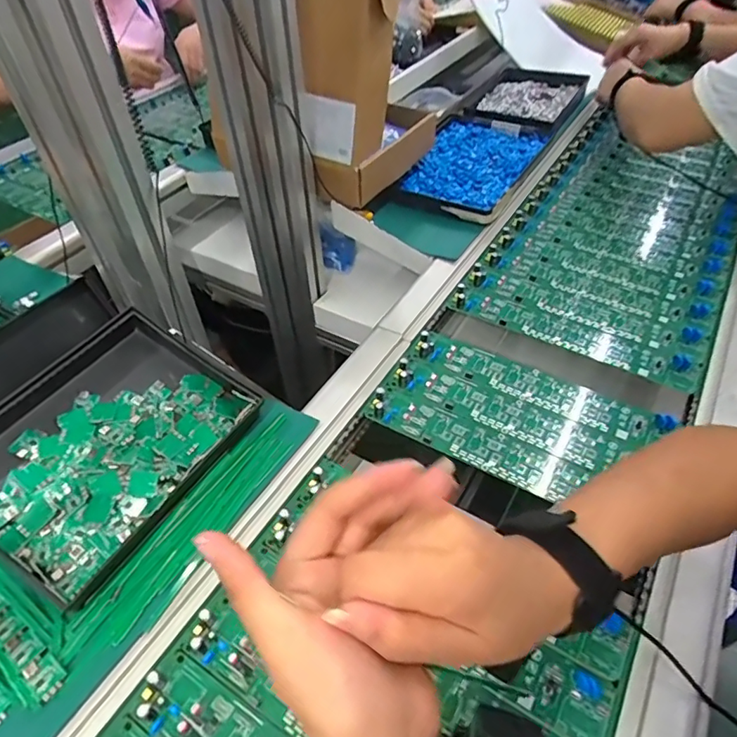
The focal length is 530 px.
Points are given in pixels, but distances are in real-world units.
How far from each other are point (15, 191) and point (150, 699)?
2.824 ft

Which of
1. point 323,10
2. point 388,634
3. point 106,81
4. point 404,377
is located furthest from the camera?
point 323,10

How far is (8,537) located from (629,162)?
95.0 cm

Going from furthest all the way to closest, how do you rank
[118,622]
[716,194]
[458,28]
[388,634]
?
[458,28] → [716,194] → [118,622] → [388,634]

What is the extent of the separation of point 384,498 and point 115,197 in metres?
0.401

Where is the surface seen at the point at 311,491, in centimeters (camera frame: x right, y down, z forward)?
(-5.0, 10.8, 46.2)

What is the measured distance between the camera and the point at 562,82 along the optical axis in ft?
3.375

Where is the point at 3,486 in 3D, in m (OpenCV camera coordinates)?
(-0.297, 0.096, 0.430)

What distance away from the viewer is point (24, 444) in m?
0.454

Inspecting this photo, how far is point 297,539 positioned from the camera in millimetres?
230

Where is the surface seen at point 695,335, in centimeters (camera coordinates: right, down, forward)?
(36.5, -3.7, 58.9)

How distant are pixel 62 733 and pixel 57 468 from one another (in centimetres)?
19.2

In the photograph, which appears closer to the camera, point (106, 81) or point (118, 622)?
point (118, 622)

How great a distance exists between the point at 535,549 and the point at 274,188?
615mm

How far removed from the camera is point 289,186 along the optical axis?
0.700m

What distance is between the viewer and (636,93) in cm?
76.1

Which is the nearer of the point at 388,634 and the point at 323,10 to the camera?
the point at 388,634

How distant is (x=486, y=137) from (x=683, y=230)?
359 mm

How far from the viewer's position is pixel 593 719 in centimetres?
35.0

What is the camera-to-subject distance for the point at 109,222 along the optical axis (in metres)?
0.512

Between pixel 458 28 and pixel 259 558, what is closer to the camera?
pixel 259 558

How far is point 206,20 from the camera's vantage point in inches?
24.05

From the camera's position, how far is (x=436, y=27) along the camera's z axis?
1.397 metres
